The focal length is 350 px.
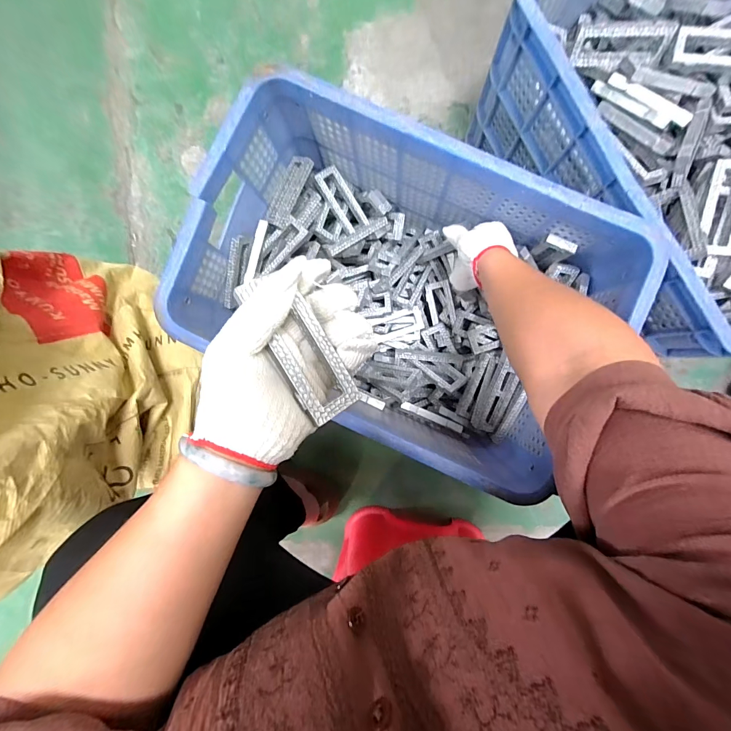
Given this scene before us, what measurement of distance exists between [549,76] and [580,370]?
379 mm

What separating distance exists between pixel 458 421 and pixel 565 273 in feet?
0.902

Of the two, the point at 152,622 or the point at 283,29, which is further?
the point at 283,29

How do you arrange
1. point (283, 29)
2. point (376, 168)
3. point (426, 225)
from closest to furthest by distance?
point (376, 168), point (426, 225), point (283, 29)

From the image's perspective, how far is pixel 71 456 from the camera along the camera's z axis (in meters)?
0.318

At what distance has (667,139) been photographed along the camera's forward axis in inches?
17.22

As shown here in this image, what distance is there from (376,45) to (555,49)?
440 millimetres

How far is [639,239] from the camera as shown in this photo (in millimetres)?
392

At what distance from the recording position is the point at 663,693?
0.398 feet

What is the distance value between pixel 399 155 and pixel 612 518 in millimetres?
451

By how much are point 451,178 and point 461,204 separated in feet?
0.197

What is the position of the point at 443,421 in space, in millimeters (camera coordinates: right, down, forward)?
(128, 92, 572)

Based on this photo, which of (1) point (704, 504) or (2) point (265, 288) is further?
(2) point (265, 288)

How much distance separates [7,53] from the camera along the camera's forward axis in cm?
73.7

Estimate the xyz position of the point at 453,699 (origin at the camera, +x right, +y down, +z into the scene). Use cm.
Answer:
(3.9, 14.9, 15.5)

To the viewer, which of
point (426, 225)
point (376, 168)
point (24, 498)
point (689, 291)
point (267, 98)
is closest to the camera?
point (24, 498)

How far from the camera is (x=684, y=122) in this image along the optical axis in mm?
430

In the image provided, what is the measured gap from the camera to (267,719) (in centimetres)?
15.1

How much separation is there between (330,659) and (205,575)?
94 millimetres

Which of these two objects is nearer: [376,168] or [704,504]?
[704,504]

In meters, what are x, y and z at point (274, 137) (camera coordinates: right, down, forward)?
(-0.128, -0.321, 0.490)

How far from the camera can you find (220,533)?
219 millimetres

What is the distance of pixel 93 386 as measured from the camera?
1.280 feet
